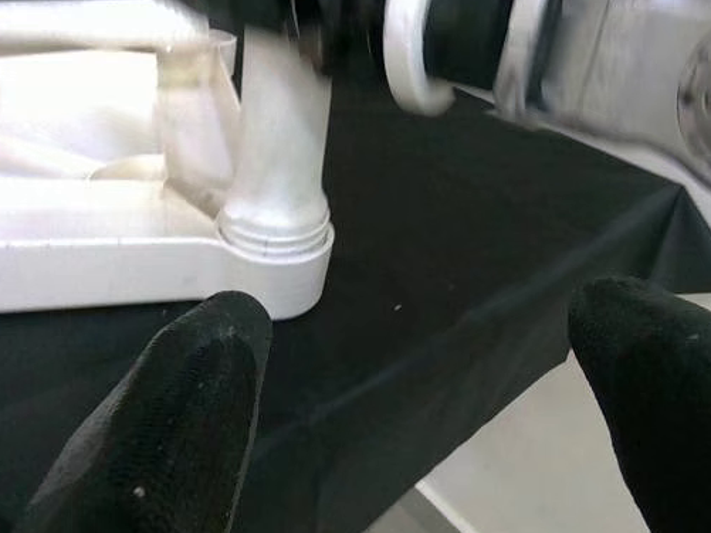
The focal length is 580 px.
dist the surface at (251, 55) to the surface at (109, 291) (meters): 0.146
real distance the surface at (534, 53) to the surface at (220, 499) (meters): 0.156
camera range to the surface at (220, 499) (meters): 0.076
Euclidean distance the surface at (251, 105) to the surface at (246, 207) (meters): 0.055
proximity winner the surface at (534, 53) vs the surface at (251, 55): surface at (534, 53)
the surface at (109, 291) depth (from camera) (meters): 0.311
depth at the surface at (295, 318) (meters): 0.333
